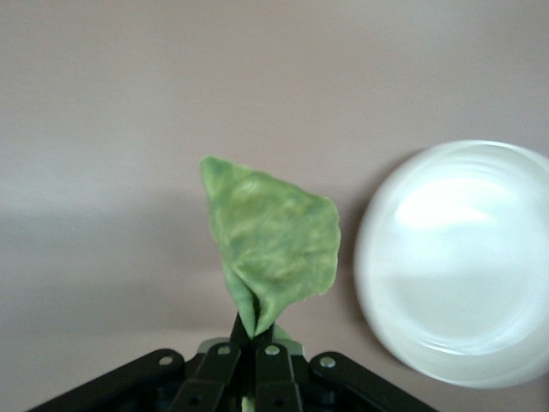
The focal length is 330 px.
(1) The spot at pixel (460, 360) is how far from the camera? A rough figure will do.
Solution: Close to 27 centimeters.
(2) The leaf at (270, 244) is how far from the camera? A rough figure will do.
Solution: Close to 13 centimeters.
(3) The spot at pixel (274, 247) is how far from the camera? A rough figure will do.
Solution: Close to 13 centimeters.
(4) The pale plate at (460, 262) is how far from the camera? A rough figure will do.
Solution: Close to 28 centimeters.
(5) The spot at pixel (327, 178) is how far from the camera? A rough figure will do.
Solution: Close to 28 centimeters.
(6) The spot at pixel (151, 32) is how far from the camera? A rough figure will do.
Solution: Close to 27 centimeters.
